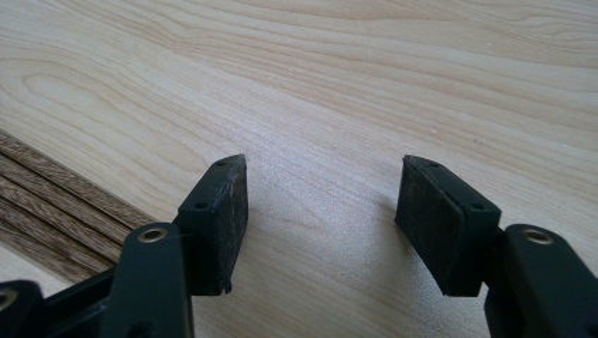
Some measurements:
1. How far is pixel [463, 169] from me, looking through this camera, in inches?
Looks like 4.6 inches.
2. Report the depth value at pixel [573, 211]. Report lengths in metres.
About 0.109 metres from the camera.
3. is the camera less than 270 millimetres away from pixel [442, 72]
Yes.
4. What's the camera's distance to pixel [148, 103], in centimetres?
I'd estimate 13.3 centimetres.
